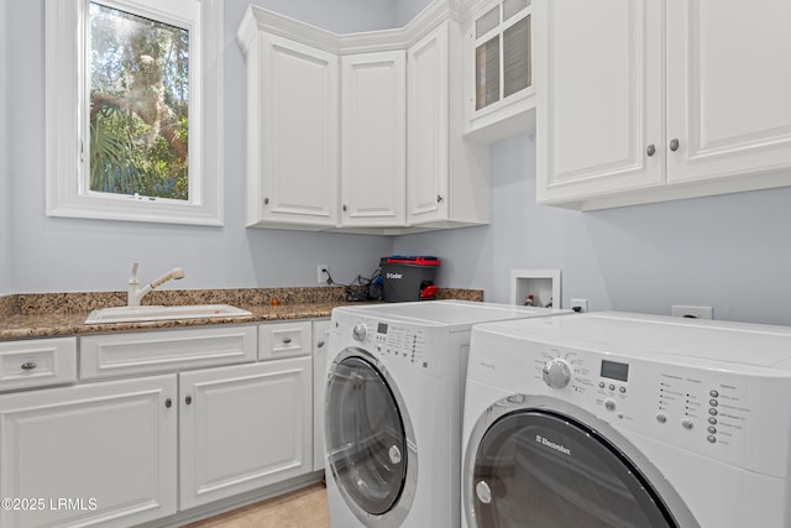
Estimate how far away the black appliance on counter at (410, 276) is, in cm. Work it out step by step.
Edge pixels: (379, 266), (440, 266)
True size ≈ 37.4 cm
Apparent size = 440 - 379 = 61 px
Focal length ≈ 420 px
Distance from the camera = focal length · true size / apparent size = 420 · 37.4 / 61 = 257.5 cm
